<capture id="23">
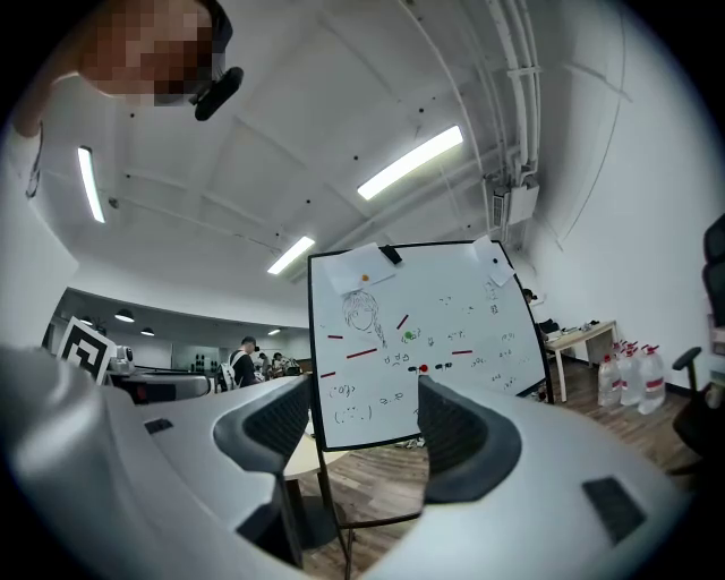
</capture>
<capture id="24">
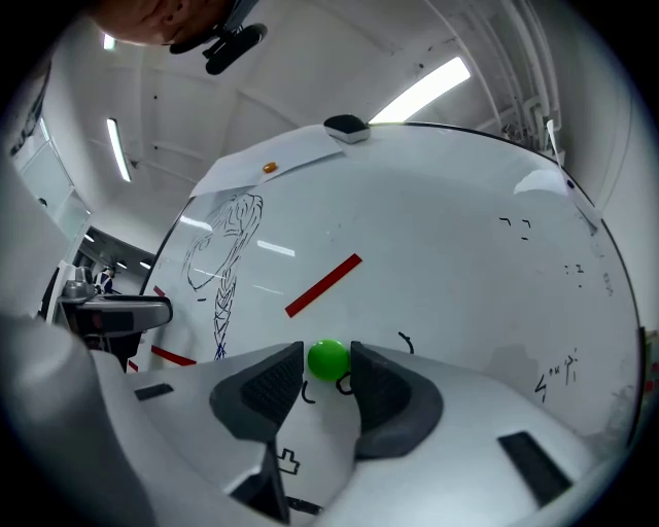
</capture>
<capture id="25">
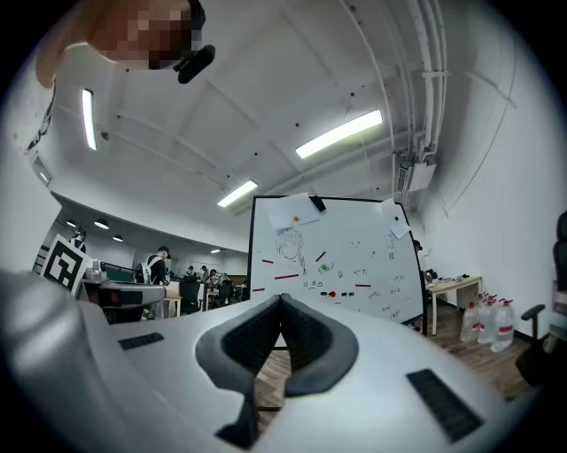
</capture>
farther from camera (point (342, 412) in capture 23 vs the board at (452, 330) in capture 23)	board at (452, 330) in capture 23
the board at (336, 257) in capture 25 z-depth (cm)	73
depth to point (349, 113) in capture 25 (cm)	173
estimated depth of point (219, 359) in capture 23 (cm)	415
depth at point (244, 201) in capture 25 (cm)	429
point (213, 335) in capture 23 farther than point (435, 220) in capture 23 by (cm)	105
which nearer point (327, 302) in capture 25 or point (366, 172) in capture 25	point (327, 302) in capture 25
